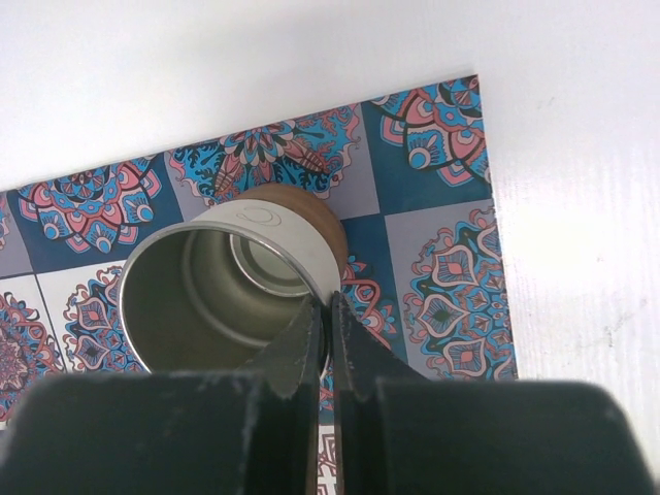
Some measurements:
From this vantage point, how far off is point x=289, y=165?
Answer: 217 mm
Quick one: depth of point x=336, y=252?
Answer: 179 mm
Who's farther from the camera here, point x=502, y=101 or point x=227, y=467?
Answer: point x=502, y=101
